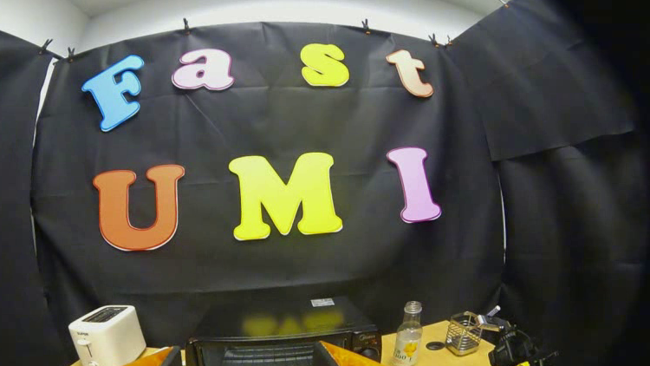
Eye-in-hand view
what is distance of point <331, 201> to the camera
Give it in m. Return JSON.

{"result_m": 0.863}

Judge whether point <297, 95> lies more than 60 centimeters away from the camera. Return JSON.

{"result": true}

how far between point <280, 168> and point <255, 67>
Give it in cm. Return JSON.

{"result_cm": 45.6}

